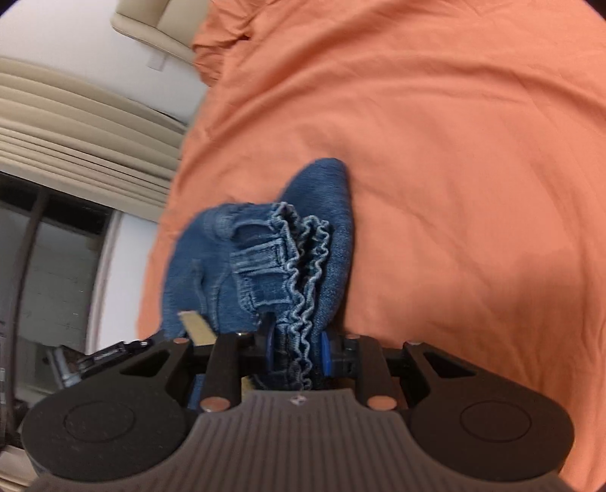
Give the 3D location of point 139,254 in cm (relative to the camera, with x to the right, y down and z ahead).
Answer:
(-76.5, -1.0, 117.1)

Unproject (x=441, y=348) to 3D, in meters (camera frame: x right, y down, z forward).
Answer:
(0.059, 0.039, 0.103)

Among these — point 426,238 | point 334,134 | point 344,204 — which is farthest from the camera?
point 334,134

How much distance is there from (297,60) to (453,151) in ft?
0.70

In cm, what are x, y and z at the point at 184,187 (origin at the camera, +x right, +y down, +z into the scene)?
(-20.3, -12.0, 44.8)

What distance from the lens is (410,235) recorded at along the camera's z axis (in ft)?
0.42

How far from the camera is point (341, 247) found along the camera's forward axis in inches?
5.43

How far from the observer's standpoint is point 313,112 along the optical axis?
214 mm

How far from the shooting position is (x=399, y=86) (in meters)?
0.15

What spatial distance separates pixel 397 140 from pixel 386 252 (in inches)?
2.60

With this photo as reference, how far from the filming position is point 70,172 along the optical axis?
2.834ft

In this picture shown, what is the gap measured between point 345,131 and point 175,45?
116.2 cm

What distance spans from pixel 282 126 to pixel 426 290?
201 millimetres

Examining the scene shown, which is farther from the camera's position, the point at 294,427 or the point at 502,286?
the point at 502,286

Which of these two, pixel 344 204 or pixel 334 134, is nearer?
pixel 344 204

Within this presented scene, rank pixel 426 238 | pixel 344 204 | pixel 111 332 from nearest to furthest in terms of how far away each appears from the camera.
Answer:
pixel 426 238 < pixel 344 204 < pixel 111 332

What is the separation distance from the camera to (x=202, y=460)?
0.126 feet

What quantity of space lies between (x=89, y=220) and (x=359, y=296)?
1.65 m

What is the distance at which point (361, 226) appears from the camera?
5.88 inches

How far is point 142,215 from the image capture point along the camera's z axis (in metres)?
1.13

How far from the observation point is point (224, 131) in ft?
1.07

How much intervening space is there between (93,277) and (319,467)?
1.40 metres

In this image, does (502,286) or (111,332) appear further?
(111,332)
